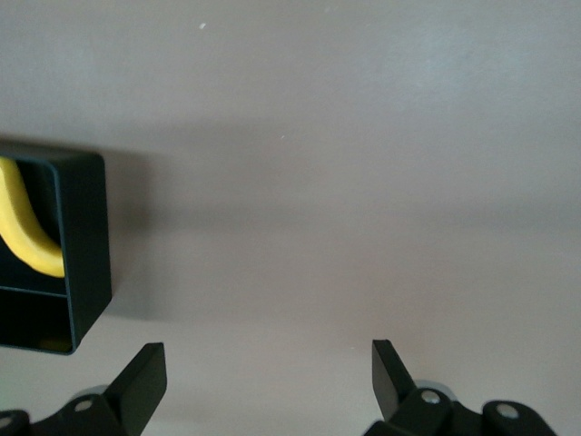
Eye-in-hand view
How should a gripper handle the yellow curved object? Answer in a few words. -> Gently, without squeezing hard.
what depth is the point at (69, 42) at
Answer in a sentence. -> Looking through the camera, the point at (69, 42) is about 400 mm away.
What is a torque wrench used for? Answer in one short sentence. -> It is used to tighten a nut or bolt to a set torque.
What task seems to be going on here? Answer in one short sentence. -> A gripper seems to be working near a dark container that holds a yellow, banana-like object.
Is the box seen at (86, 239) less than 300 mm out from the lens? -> no
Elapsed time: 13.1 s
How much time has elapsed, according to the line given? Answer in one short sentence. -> The elapsed time is 13.1 s.
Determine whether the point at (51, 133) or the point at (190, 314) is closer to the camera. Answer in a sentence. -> Measured from the camera, the closer of the point at (51, 133) and the point at (190, 314) is the point at (51, 133).
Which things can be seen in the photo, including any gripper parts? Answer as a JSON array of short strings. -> ["yellow curved object", "dark open container", "two black gripper fingers", "pale flat surface"]
